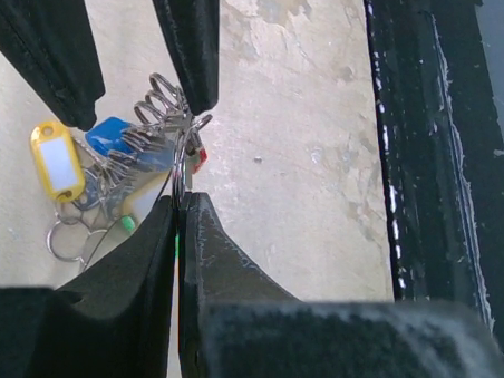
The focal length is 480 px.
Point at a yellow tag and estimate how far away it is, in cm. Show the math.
Location: (51, 141)
Endpoints: (37, 167), (77, 155)
Apparent span = sqrt((77 - 37)**2 + (167 - 155)**2) = 42 px
Physical span ~ 2.3 cm
Distance = focal length * physical span / apparent span = 480 * 2.3 / 42 = 26.3 cm
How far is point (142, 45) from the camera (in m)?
0.319
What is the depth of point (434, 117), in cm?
37.5
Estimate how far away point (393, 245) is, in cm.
32.4
